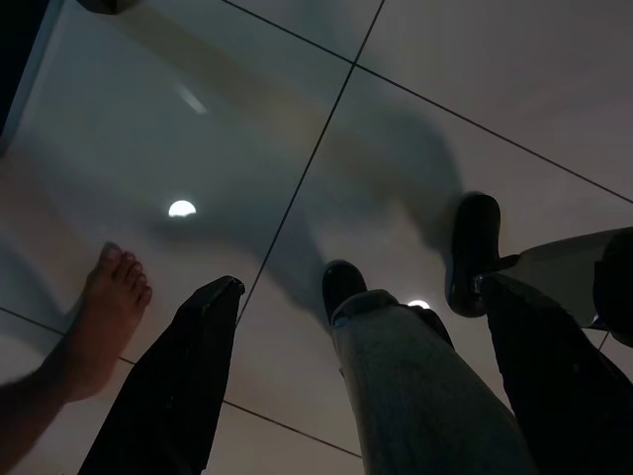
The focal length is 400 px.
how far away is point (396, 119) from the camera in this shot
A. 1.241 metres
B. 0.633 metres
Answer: B
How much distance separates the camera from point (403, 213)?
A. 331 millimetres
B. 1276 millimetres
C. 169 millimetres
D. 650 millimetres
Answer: D
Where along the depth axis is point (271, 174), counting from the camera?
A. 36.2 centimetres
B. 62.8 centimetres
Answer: B
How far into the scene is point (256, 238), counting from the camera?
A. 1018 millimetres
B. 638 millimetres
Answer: B
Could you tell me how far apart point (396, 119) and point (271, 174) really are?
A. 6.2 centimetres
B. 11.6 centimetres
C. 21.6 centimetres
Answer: C
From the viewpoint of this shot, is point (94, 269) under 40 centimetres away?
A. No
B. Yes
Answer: A
